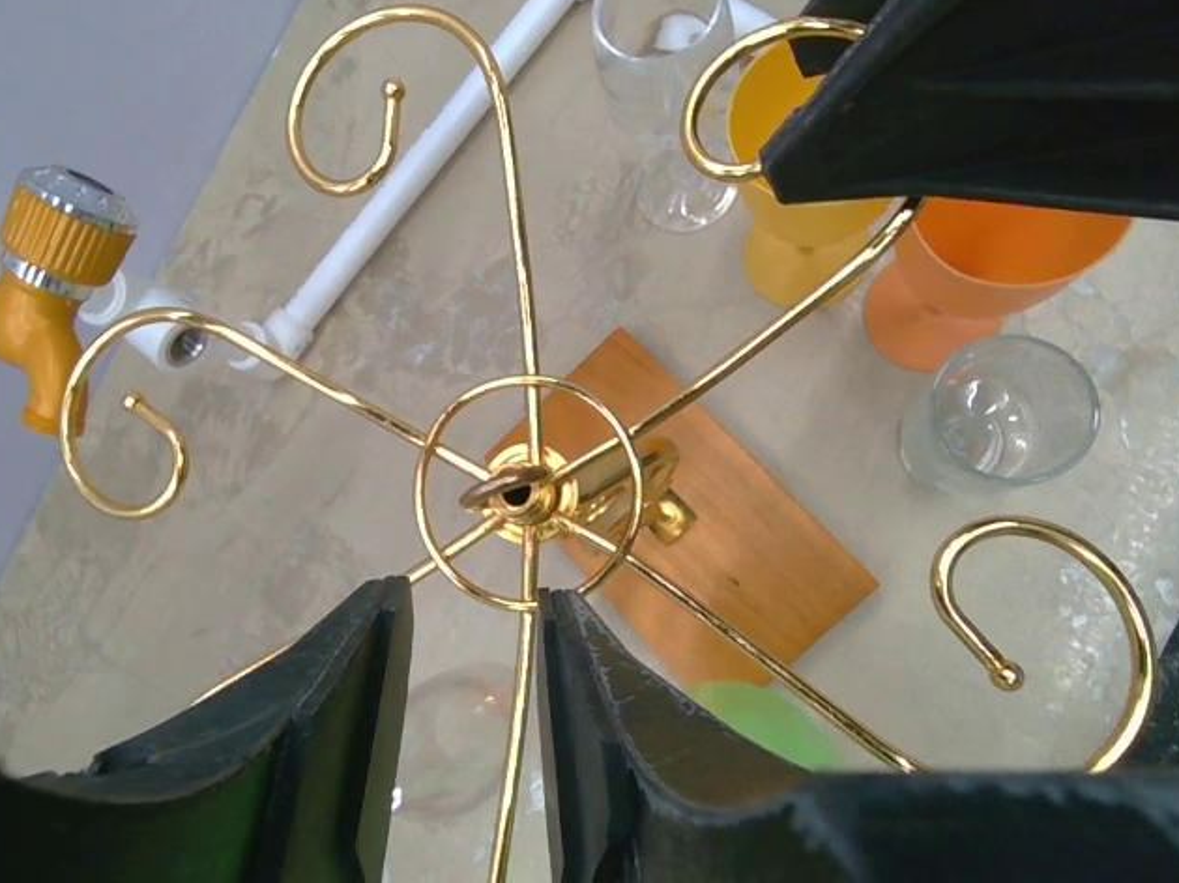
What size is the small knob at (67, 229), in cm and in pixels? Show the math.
Actual span ≈ 4.0 cm
Opposite edges: (46, 289), (87, 176)
Apparent span = √((87 - 46)² + (289 - 176)²) = 120 px
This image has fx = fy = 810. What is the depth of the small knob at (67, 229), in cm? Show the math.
Depth = focal length · actual span / apparent span = 810 · 4.0 / 120 = 27.0 cm
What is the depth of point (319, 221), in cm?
60.0
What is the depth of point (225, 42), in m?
0.601
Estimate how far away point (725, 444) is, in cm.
47.5
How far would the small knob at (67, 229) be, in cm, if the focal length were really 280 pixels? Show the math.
Depth = focal length · actual span / apparent span = 280 · 4.0 / 120 = 9.3 cm
